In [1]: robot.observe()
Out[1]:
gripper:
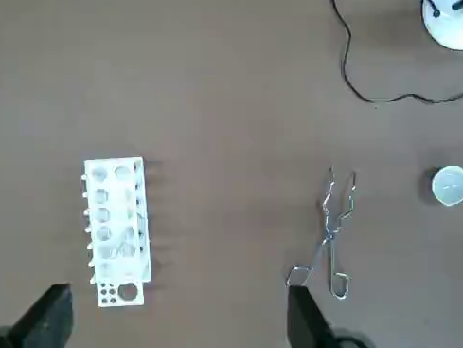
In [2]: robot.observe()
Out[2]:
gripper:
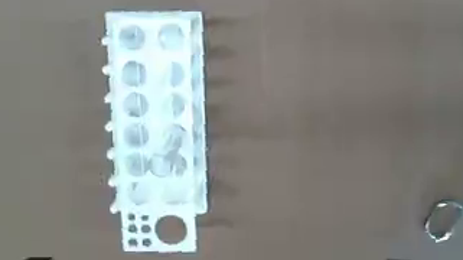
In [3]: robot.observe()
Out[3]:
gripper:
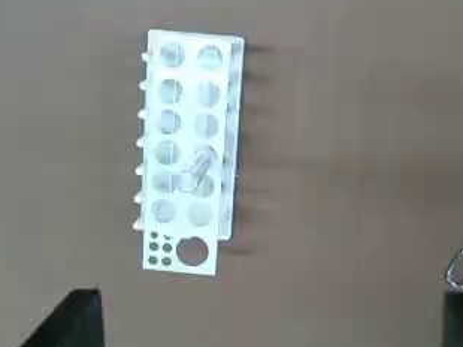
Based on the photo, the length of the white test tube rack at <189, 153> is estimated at 9 inches.
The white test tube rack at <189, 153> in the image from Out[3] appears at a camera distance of 21 inches.
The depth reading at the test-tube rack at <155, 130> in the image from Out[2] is 20 inches.
